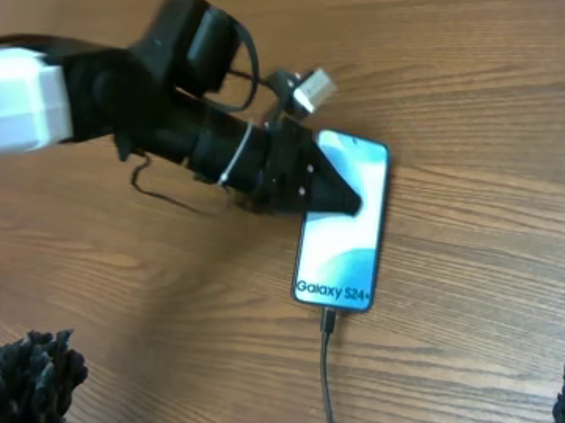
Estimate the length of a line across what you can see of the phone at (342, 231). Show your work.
Actual span ≈ 15.7 cm
Endpoints: (330, 306), (357, 139)
Span in pixels = √((357 - 330)² + (306 - 139)²) = 169 px
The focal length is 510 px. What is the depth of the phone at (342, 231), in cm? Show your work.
Distance from the camera = focal length · actual span / span in pixels = 510 · 15.7 / 169 = 47.4 cm
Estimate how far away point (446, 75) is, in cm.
53.5
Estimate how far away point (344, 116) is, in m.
0.570
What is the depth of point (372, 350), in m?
0.445
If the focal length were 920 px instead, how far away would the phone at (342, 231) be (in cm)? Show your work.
Distance from the camera = focal length · actual span / span in pixels = 920 · 15.7 / 169 = 85.5 cm
